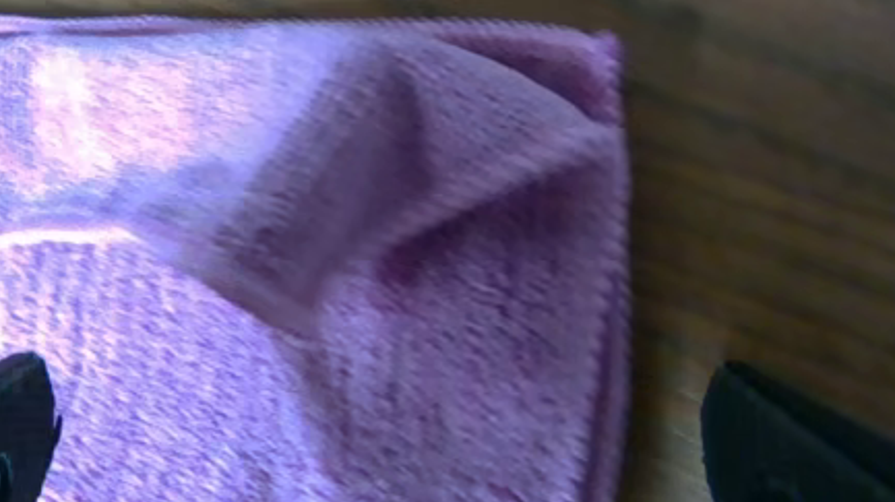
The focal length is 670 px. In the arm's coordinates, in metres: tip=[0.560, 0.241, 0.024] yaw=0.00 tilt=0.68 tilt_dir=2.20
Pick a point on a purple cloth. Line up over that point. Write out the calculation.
Purple cloth: pixel (406, 240)
Spot straight below the gripper: (426, 381)
Gap right in the image ≈ -0.002 m
Gap up in the image ≈ 0.024 m
Image right, in the arm's axes = (cos(yaw), sin(yaw)) = (cos(0.00), sin(0.00)) = (1.000, 0.000)
Image up, in the arm's axes = (-sin(yaw), cos(yaw)) = (0.000, 1.000)
Move = gap right * image right + gap up * image up = -0.002 * (1.000, 0.000) + 0.024 * (0.000, 1.000) = (-0.002, 0.024) m
Goal = tip + move = (0.560, 0.241) + (-0.002, 0.024) = (0.558, 0.265) m
Distance to move = sqrt((-0.002)^2 + 0.024^2) = 0.024 m
Lined up to begin with (within 0.02 m)? 0.024 >= 0.02, so no
